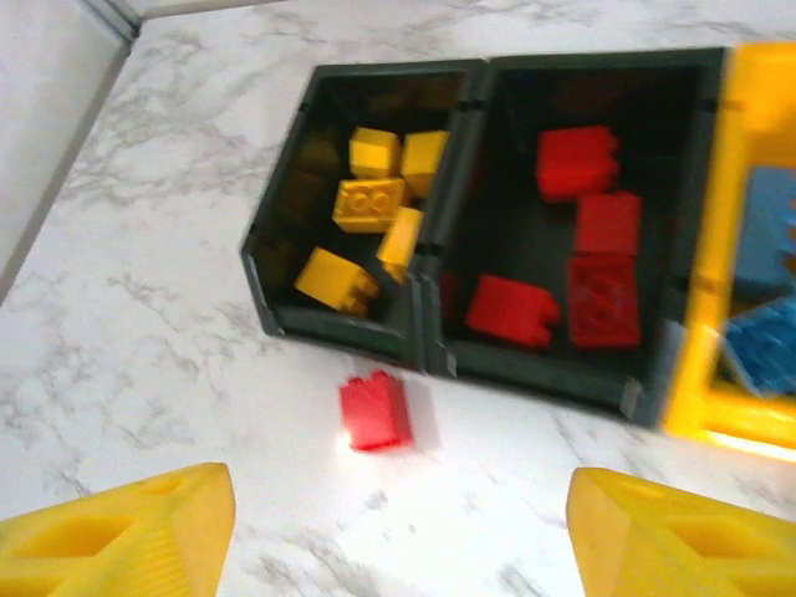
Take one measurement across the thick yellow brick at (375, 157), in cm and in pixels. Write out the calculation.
Real size ≈ 3.4 cm
Opposite edges: (375, 129), (375, 178)
Size in the image = 178 - 129 = 49 px
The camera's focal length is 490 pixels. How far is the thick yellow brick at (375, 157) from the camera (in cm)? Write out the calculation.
Depth = focal length · real size / size in the image = 490 · 3.4 / 49 = 34.0 cm
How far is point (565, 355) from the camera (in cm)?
27.6
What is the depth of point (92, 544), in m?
0.071
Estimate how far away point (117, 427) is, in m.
0.391
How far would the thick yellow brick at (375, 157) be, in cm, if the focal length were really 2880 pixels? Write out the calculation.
Depth = focal length · real size / size in the image = 2880 · 3.4 / 49 = 199.8 cm
